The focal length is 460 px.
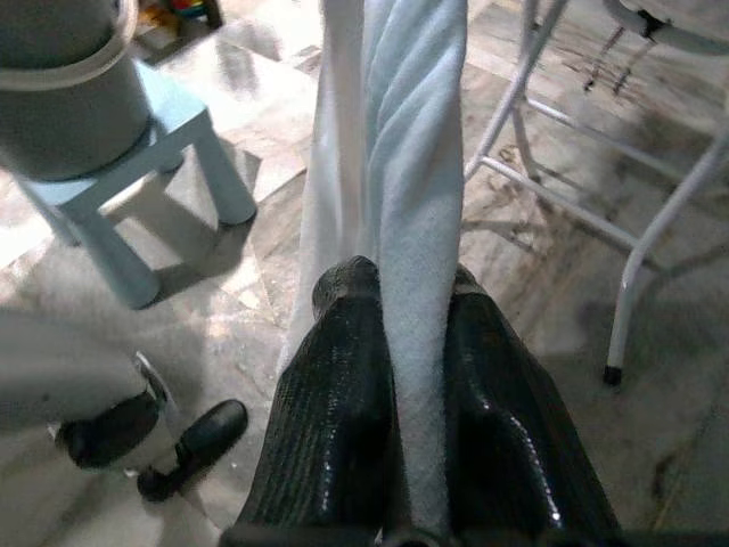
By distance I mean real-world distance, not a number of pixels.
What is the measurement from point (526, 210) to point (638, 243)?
0.276m

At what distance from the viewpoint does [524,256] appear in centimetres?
97.6

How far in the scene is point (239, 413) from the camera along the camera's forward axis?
79.2 centimetres

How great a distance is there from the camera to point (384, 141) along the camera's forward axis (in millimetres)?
72

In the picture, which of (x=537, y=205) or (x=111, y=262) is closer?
(x=111, y=262)

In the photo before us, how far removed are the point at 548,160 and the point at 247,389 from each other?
0.864 meters

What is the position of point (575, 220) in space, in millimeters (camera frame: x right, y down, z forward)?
(472, -105, 1022)

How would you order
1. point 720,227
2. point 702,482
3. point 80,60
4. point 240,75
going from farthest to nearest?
point 240,75, point 720,227, point 702,482, point 80,60

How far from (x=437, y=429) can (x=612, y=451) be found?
2.965 ft

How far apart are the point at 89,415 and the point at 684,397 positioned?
0.936 meters

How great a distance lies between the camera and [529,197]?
41.79 inches

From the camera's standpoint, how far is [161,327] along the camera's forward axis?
0.892 meters

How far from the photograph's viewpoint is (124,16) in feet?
2.127

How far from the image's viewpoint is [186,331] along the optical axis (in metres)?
0.887

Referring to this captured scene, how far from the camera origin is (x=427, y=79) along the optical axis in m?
0.072

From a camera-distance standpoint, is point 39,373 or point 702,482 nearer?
point 39,373

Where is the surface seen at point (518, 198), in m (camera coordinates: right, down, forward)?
(0.357, -0.159, 1.060)

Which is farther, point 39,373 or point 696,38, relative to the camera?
point 696,38

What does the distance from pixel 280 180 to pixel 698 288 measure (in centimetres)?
91.8

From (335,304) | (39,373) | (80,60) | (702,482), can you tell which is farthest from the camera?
(702,482)

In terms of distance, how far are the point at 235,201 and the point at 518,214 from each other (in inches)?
24.45

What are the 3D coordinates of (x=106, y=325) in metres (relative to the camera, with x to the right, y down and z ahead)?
(-0.499, 0.112, 0.894)

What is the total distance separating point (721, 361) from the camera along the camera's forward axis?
85.9 centimetres
